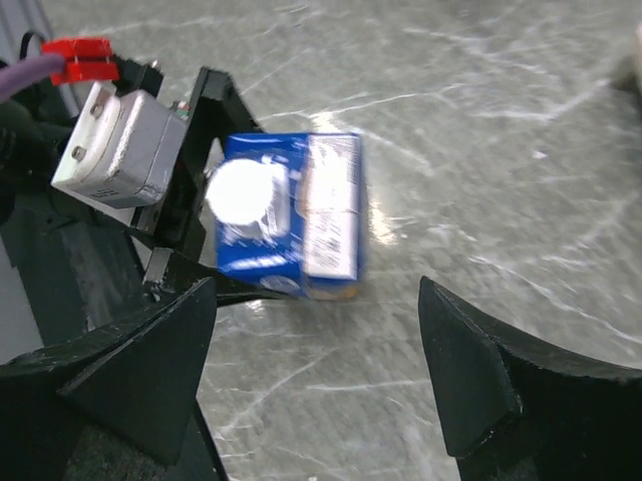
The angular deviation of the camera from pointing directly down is 11°.
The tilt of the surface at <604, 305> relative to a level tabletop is 0°.
